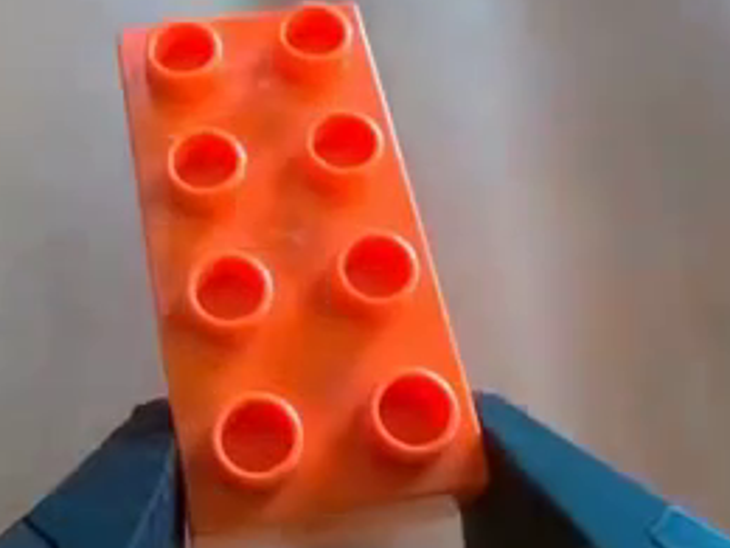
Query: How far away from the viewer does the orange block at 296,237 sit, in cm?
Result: 10.3
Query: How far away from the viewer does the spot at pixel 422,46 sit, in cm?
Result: 15.9
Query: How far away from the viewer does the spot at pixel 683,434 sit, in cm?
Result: 14.2
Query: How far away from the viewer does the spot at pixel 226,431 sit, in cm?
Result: 9.1
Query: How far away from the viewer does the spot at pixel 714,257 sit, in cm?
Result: 15.2
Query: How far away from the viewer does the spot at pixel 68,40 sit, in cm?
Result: 15.2
